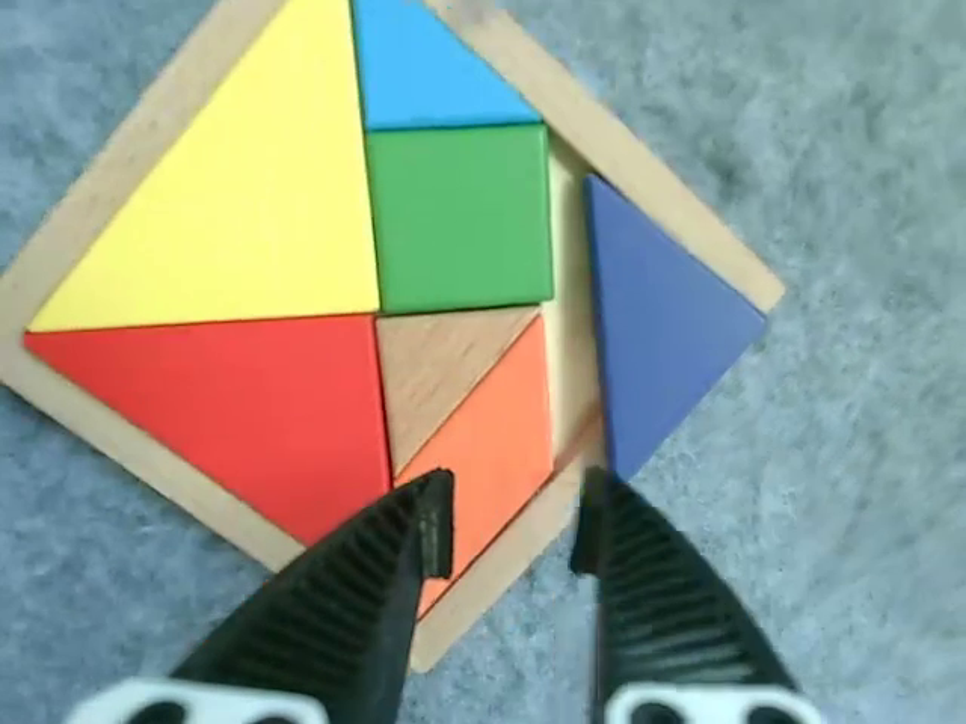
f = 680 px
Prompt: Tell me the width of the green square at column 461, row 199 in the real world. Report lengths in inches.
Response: It measures about 1.3in.

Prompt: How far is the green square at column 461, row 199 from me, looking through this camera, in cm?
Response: Looks like 13.3cm.

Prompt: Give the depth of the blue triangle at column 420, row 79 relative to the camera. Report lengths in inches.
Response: It's 5.0in away.

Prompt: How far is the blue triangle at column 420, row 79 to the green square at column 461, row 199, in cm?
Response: The distance is about 2.3cm.

